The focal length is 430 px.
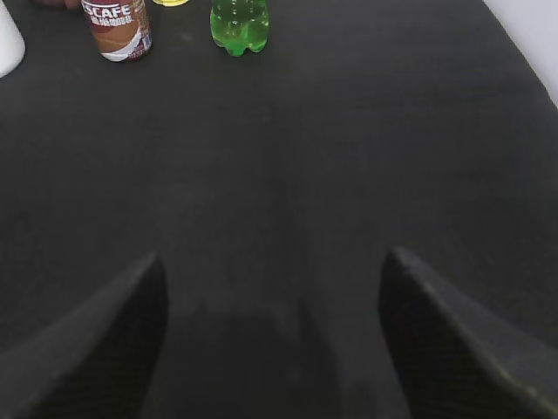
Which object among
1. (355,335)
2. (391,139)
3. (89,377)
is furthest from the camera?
(391,139)

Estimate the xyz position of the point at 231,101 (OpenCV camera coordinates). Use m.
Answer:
(-0.045, -0.084, 0.390)

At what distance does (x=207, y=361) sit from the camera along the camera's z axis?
0.813 ft

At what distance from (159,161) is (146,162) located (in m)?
0.01

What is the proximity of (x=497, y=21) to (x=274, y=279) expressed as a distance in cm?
39.6

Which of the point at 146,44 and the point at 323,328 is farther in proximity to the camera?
the point at 146,44

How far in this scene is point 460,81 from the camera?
409 millimetres

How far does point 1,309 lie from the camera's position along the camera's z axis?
265mm

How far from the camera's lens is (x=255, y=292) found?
27.5 cm

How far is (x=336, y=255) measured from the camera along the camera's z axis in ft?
0.96

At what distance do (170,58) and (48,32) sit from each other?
143 millimetres

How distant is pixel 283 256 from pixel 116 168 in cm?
15.3

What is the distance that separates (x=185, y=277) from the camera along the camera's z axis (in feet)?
0.92

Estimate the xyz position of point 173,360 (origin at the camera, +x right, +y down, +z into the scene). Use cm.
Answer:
(-6.2, 9.6, 24.8)

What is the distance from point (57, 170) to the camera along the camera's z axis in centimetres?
33.6

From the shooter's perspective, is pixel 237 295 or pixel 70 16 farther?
pixel 70 16

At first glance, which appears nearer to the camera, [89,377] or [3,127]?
[89,377]

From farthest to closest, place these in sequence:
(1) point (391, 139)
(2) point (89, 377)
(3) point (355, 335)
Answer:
(1) point (391, 139) > (3) point (355, 335) > (2) point (89, 377)

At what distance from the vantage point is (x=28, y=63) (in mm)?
424

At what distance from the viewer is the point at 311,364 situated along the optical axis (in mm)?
248

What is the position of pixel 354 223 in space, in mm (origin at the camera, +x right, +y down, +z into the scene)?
(53, 21, 308)

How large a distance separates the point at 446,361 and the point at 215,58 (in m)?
0.40

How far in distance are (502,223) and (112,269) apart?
272 millimetres
